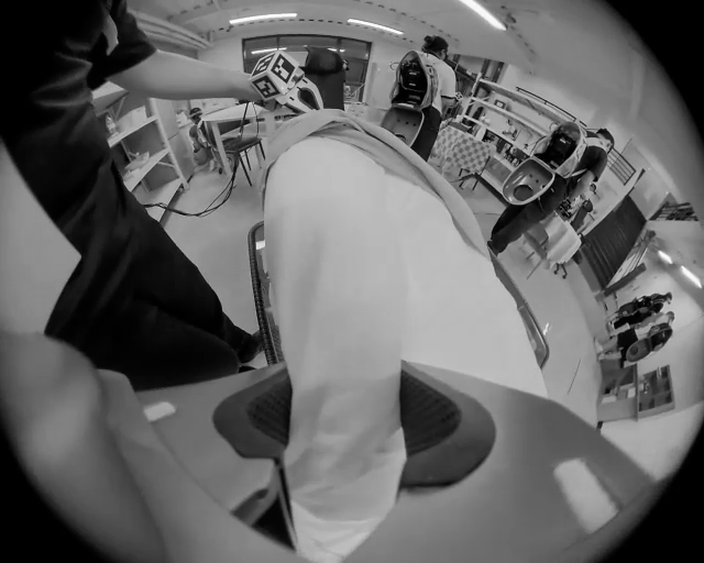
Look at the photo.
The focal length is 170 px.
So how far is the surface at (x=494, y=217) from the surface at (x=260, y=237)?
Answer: 111.5 inches
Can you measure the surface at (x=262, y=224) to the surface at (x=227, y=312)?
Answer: It comes to 32.8 inches.
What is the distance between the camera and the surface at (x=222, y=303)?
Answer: It's about 35.6 inches away.
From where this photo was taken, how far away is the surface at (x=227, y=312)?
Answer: Roughly 34.7 inches from the viewpoint.
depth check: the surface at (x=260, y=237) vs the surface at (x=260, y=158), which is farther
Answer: The surface at (x=260, y=158) is the more distant one.
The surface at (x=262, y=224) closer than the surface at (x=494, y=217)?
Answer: yes
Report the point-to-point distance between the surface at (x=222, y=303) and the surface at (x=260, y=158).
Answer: I get 69.4 inches.
